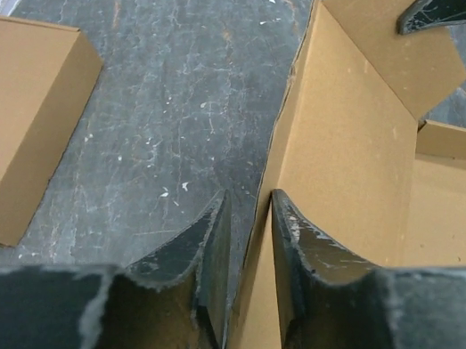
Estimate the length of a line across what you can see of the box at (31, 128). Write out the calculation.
True size: about 24.1 cm
Edges: (31, 21), (31, 217)
Size in the image = 217 - 21 = 196 px
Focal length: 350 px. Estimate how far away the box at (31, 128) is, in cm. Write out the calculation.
Depth = focal length * true size / size in the image = 350 * 24.1 / 196 = 43.0 cm
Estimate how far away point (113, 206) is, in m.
0.395
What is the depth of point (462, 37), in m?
0.491
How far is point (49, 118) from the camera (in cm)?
39.3
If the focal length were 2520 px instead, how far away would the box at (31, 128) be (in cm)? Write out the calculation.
Depth = focal length * true size / size in the image = 2520 * 24.1 / 196 = 309.9 cm
